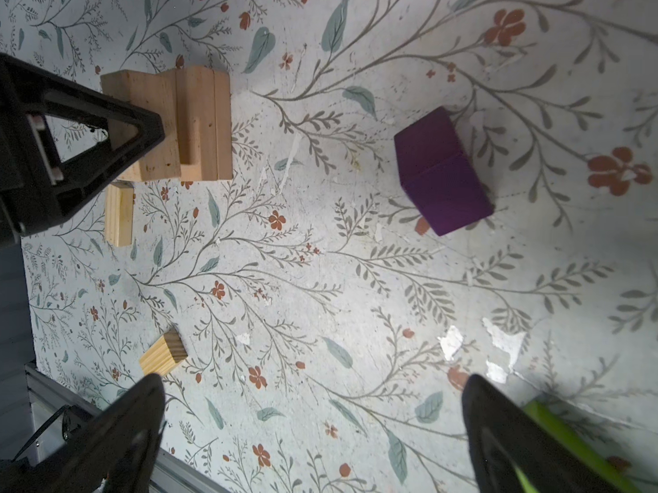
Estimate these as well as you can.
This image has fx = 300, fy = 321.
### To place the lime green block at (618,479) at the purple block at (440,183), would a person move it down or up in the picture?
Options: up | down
up

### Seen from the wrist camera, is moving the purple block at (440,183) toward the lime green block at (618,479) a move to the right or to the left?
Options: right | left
right

